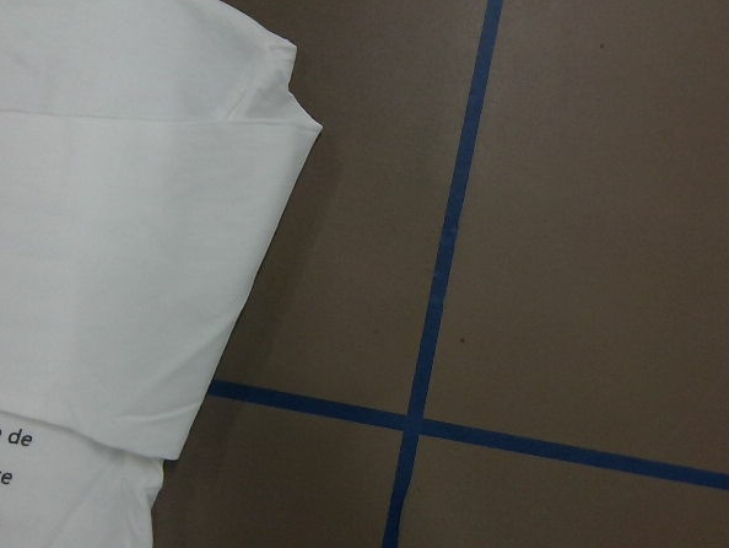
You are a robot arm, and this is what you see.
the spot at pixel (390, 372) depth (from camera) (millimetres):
352
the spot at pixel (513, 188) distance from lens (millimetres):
363
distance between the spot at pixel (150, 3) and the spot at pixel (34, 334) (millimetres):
220
